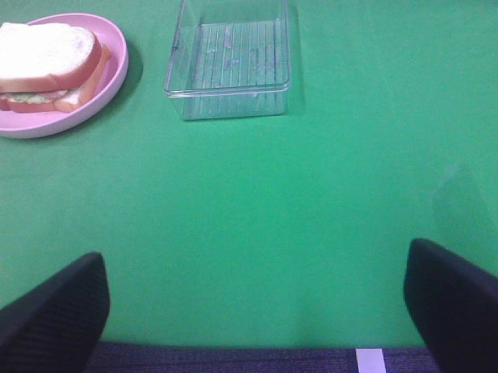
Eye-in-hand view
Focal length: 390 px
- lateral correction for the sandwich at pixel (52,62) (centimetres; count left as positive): 21.8
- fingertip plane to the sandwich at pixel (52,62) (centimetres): 37.0
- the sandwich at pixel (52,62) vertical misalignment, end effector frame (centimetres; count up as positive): 3.0
